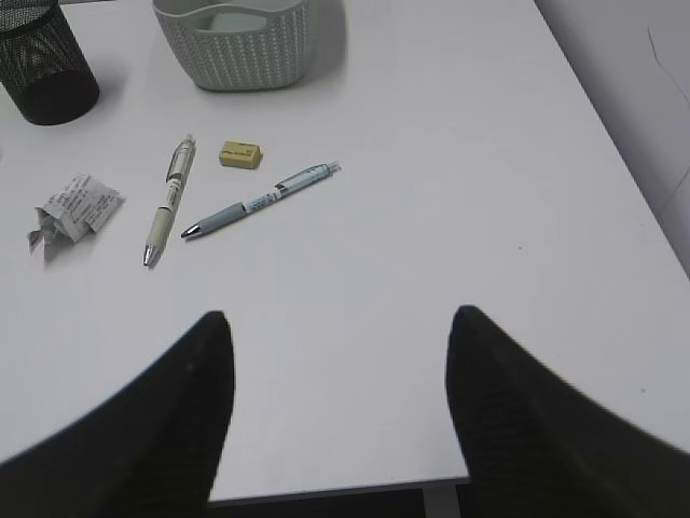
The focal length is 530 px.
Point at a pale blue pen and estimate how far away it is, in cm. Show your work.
Pixel: (300, 180)
Edges: (182, 238), (337, 163)
Size in the image = √((337 - 182)² + (238 - 163)²) = 172 px
True size ≈ 14.5 cm
Depth = focal length · true size / size in the image = 530 · 14.5 / 172 = 44.7 cm
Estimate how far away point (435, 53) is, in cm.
55.5
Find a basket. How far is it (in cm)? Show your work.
Pixel: (240, 45)
Edges: (169, 45), (312, 45)
Size in the image = 312 - 169 = 143 px
True size ≈ 13.2 cm
Depth = focal length · true size / size in the image = 530 · 13.2 / 143 = 48.9 cm
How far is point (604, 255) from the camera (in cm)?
39.3
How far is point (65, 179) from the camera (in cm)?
46.9
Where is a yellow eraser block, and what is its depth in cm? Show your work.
Pixel: (235, 153)
Edges: (221, 153), (261, 157)
Size in the image = √((261 - 221)² + (157 - 153)²) = 40 px
True size ≈ 3.5 cm
Depth = focal length · true size / size in the image = 530 · 3.5 / 40 = 46.4 cm
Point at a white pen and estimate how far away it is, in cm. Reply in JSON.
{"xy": [178, 172], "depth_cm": 45.7}
